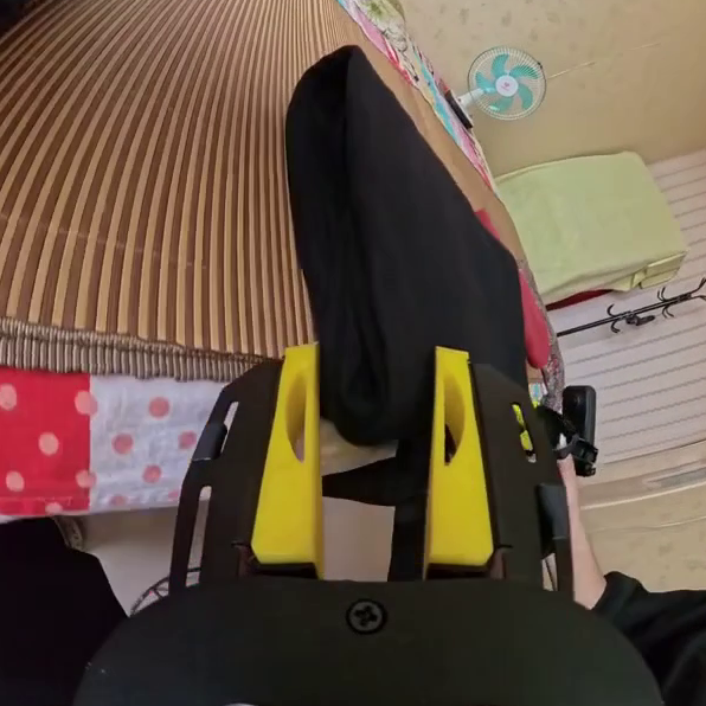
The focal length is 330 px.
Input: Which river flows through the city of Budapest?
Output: The Danube
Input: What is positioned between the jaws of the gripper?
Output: A folded black cloth item
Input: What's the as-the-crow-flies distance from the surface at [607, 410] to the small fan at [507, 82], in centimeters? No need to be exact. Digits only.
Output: 215
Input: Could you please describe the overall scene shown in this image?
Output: A gripper with yellow jaws is at a piece of black fabric on the edge of a surface covered with a brown striped mat, which resembles a bed. A red and white polka-dot fabric hangs below the mat, and a person's arm is visible at the right. In the background are a teal-bladed fan, an item draped in pale green cloth and a black rod with hooks, all seen at a tilted angle.
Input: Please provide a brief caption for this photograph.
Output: Gripper handling black fabric beside a bed
